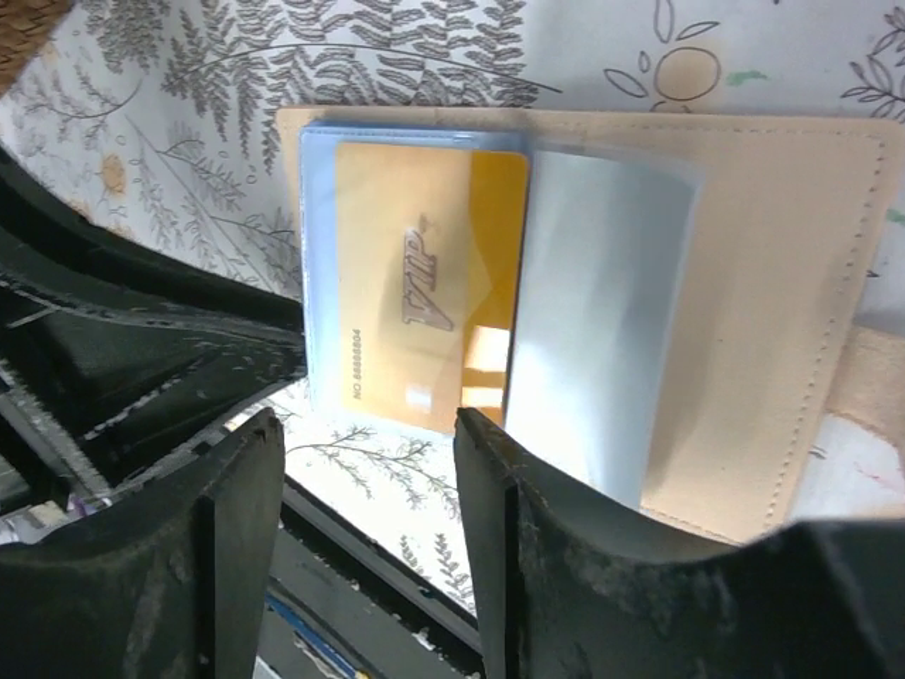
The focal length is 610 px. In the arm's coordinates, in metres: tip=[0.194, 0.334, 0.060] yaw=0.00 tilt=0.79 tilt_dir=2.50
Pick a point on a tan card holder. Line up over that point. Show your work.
Tan card holder: at (772, 364)
Spot straight below the gripper: (458, 363)
Offset right in the image ≈ 0.074 m
Offset up in the image ≈ 0.017 m
Image right, in the arm's axes = (cos(yaw), sin(yaw)) = (cos(0.00), sin(0.00)) = (1.000, 0.000)
Image up, in the arm's axes = (-sin(yaw), cos(yaw)) = (0.000, 1.000)
Move = offset right * image right + offset up * image up = 0.074 * (1.000, 0.000) + 0.017 * (0.000, 1.000) = (0.074, 0.017) m
New position = tip + move = (0.194, 0.334) + (0.074, 0.017) = (0.268, 0.351) m
Length of the move = sqrt(0.074^2 + 0.017^2) = 0.076 m
Lined up before moving (within 0.02 m)? 0.076 >= 0.02, so no
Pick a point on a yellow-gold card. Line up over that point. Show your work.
Yellow-gold card: at (430, 201)
Spot straight below the gripper: (458, 363)
Offset right in the image ≈ -0.011 m
Offset up in the image ≈ 0.046 m
Image right, in the arm's axes = (cos(yaw), sin(yaw)) = (cos(0.00), sin(0.00)) = (1.000, 0.000)
Image up, in the arm's axes = (-sin(yaw), cos(yaw)) = (0.000, 1.000)
Move = offset right * image right + offset up * image up = -0.011 * (1.000, 0.000) + 0.046 * (0.000, 1.000) = (-0.011, 0.046) m
New position = tip + move = (0.194, 0.334) + (-0.011, 0.046) = (0.183, 0.380) m
Length of the move = sqrt((-0.011)^2 + 0.046^2) = 0.047 m
Lined up before moving (within 0.02 m)? 0.047 >= 0.02, so no
